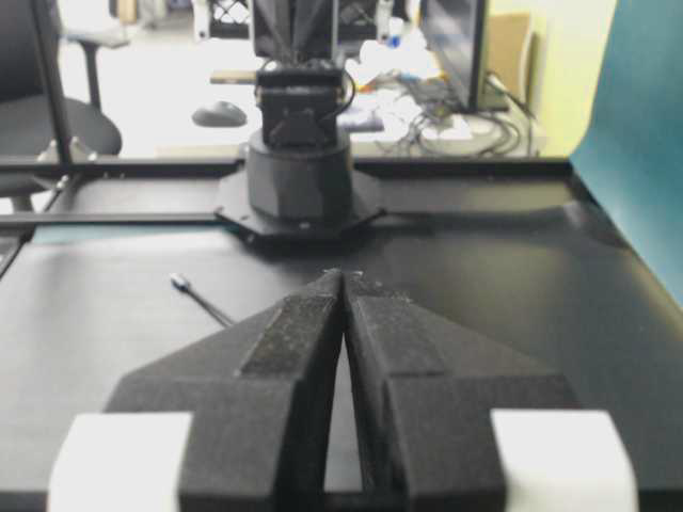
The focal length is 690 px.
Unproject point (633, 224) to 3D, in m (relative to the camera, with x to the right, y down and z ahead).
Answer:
(0.283, -0.040, 0.662)

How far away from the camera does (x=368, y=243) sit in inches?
26.96

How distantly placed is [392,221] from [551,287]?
185 mm

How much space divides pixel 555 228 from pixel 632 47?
0.187 meters

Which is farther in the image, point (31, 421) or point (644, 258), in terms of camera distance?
point (644, 258)

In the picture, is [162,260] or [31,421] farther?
[162,260]

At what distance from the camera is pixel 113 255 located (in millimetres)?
660

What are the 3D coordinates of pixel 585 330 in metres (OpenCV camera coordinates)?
(0.200, 0.052, 0.559)

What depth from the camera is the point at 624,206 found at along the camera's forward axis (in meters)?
0.678

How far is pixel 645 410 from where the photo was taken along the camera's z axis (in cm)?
47.8

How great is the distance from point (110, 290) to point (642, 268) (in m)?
0.485

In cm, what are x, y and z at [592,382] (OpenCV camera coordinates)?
(18.6, 8.5, 50.3)

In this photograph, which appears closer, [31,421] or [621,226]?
[31,421]

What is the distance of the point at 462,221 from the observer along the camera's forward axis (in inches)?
28.70

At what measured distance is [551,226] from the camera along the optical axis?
71.8 cm

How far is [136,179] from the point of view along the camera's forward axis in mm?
814

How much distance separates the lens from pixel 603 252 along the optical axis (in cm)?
67.3

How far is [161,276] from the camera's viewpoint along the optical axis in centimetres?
62.8

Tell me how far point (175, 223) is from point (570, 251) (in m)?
0.396

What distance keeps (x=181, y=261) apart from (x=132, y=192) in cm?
17.8

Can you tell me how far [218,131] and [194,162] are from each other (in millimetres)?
364
